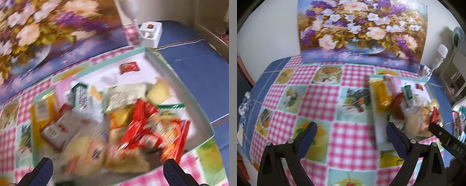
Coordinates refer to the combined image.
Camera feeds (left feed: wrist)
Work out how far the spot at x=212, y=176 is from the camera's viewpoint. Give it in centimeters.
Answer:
Somewhere near 13.0 cm.
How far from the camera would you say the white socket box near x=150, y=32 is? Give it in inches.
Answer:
11.9 in, roughly.
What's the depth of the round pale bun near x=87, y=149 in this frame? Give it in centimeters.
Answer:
Close to 14.8 cm.
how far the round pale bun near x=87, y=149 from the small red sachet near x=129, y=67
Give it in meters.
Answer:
Roughly 0.193 m.
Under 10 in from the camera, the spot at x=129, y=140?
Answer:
yep
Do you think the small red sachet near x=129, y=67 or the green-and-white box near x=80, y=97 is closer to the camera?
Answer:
The green-and-white box is closest.
